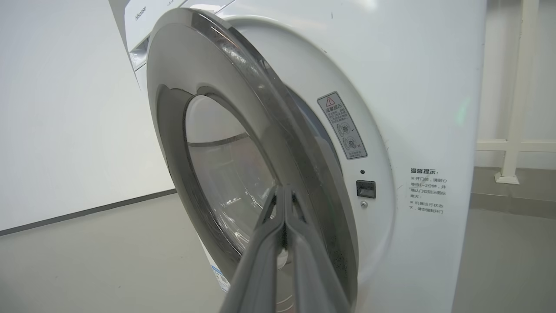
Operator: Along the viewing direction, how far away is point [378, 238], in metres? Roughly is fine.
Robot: about 0.27 metres
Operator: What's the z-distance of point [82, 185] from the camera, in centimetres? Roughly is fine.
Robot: about 130 centimetres
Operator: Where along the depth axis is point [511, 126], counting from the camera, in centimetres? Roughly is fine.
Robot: about 72 centimetres
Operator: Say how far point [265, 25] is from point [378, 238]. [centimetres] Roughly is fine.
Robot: about 30 centimetres
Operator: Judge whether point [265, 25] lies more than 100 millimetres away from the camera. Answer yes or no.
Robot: yes
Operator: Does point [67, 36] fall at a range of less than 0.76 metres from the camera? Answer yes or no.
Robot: no
